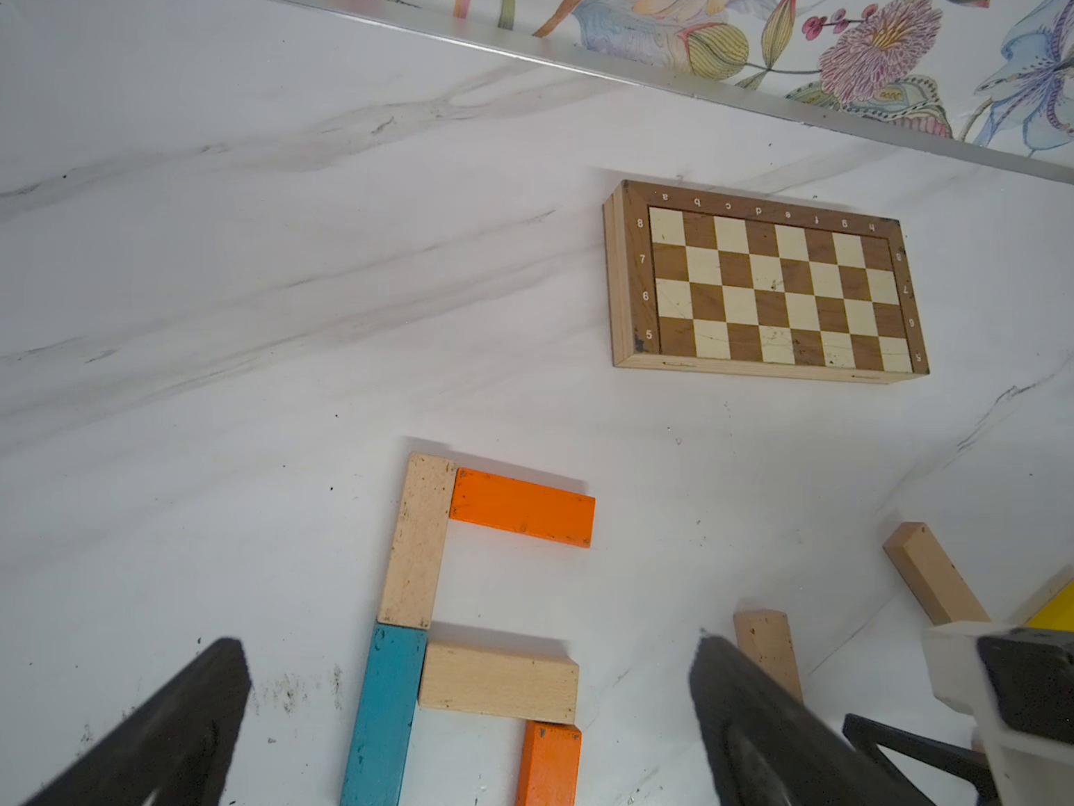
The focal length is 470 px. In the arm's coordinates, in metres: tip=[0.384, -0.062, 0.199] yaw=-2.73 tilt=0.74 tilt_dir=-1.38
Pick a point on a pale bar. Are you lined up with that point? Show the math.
Pale bar: at (496, 681)
Going straight down, the gripper lands at: (412, 580)
Offset right in the image: about 0.049 m
Offset up in the image: about -0.051 m
Image right, in the arm's axes = (cos(yaw), sin(yaw)) = (cos(-2.73), sin(-2.73)) = (-0.916, -0.400)
Image up, in the arm's axes = (-sin(yaw), cos(yaw)) = (0.400, -0.916)
Move = offset right * image right + offset up * image up = 0.049 * (-0.916, -0.400) + (-0.051) * (0.400, -0.916) = (-0.065, 0.027) m
New position = tip + move = (0.384, -0.062) + (-0.065, 0.027) = (0.319, -0.035) m
Distance to move = sqrt((-0.065)^2 + 0.027^2) = 0.070 m
Lined up (within 0.02 m)? 0.070 >= 0.02, so no
